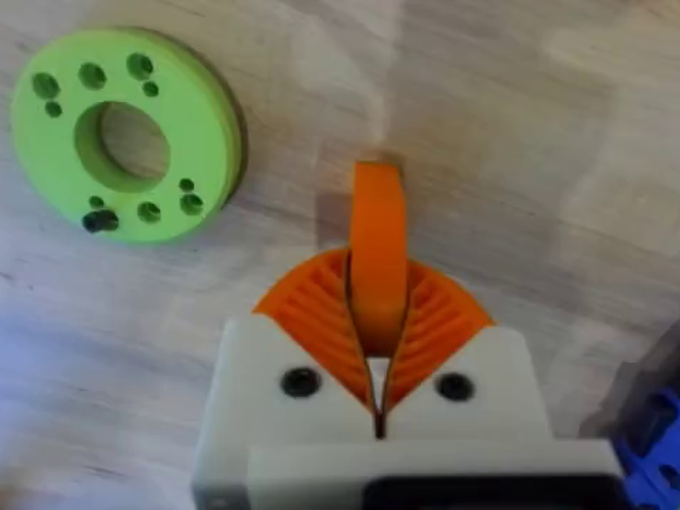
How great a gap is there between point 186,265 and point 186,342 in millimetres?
46

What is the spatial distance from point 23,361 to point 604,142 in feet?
1.039

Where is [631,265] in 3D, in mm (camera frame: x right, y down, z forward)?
(146, 5, 252)

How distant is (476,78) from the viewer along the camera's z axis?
0.216 metres

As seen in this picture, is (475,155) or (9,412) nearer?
(475,155)

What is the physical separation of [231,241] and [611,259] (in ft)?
0.617

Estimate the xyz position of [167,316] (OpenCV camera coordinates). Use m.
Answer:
(-0.089, 0.032, 0.276)

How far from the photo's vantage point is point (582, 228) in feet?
0.802

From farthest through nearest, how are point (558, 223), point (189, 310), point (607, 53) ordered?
point (189, 310)
point (558, 223)
point (607, 53)

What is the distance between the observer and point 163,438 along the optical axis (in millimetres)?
314

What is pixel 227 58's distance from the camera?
0.218 meters

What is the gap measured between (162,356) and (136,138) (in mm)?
120

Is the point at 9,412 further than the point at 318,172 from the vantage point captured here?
Yes

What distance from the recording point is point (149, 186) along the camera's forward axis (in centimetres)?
22.9

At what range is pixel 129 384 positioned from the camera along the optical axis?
29.6 centimetres

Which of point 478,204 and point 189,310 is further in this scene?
point 189,310

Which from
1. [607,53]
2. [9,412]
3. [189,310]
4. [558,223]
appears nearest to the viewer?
[607,53]

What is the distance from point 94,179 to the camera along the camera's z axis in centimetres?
22.3

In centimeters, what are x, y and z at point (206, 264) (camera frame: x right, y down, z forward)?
(-6.6, 0.4, 26.1)

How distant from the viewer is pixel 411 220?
24.6 centimetres

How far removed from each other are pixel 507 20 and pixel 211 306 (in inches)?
7.62

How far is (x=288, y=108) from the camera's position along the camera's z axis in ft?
0.741

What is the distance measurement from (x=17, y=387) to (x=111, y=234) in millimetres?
132
